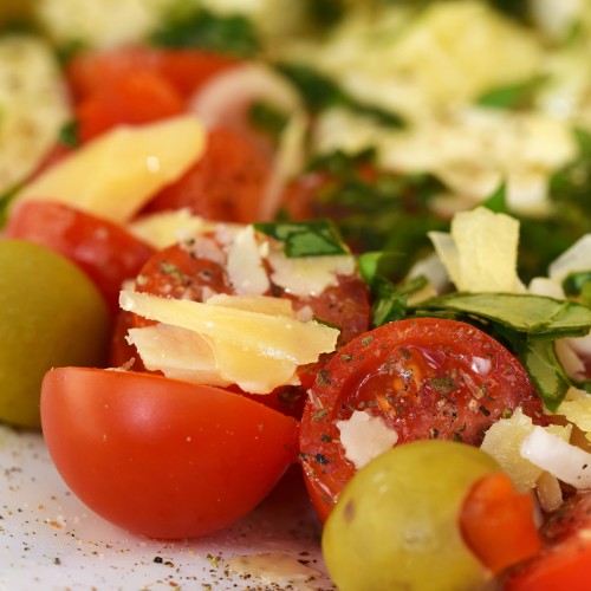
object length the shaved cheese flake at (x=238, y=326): 2.7 cm
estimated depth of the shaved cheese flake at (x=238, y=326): 17.0 cm
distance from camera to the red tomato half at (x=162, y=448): 16.4 cm
